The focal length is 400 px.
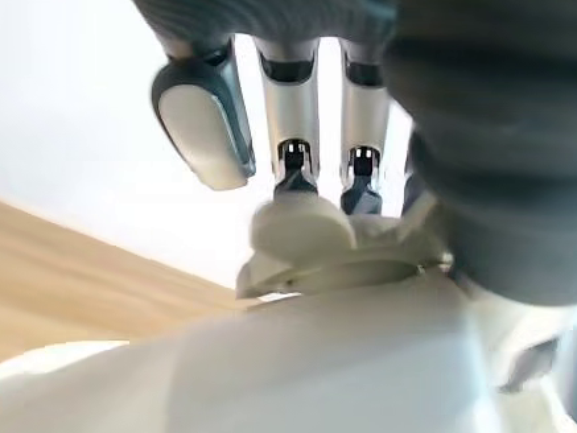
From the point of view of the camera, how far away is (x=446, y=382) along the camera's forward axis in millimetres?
62

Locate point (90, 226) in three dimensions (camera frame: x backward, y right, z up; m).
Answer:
(-0.213, -0.099, -0.005)

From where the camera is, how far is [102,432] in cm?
6.5

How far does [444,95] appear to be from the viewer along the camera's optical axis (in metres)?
0.05

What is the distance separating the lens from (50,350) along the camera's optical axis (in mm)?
154

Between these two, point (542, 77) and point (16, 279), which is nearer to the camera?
point (542, 77)

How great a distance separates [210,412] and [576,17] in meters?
0.07

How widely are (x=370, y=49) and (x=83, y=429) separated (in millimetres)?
96

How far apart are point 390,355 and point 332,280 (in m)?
0.02

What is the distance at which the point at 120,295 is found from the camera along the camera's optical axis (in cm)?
16.8

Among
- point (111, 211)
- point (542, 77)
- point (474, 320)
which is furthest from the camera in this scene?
point (111, 211)

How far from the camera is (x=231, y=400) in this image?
0.07 m

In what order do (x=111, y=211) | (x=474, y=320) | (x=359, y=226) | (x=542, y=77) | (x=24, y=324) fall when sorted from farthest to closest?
(x=111, y=211) → (x=24, y=324) → (x=359, y=226) → (x=474, y=320) → (x=542, y=77)

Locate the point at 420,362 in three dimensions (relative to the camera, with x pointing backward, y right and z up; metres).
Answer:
(-0.065, 0.022, -0.025)

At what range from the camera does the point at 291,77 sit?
0.371 ft

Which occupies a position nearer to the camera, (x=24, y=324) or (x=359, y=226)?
(x=359, y=226)

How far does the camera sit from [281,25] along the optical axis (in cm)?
8.2

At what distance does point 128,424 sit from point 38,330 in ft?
0.36

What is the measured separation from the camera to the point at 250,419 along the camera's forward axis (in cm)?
6.2

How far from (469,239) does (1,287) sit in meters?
0.16

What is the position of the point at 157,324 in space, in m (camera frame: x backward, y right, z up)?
(-0.173, -0.054, -0.045)

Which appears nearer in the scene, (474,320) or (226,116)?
(474,320)

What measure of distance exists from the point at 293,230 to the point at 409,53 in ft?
0.15
